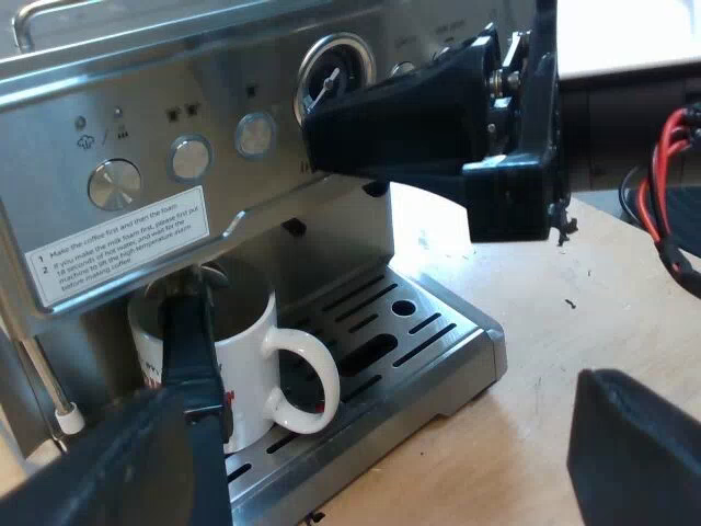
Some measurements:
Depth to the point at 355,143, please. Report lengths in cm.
24.0 cm

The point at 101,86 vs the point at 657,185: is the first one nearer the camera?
no

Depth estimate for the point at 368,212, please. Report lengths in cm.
52.1 cm

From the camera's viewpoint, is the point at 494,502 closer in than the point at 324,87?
no

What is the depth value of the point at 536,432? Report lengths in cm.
49.9 cm

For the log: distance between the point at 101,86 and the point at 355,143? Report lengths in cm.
8.6 cm

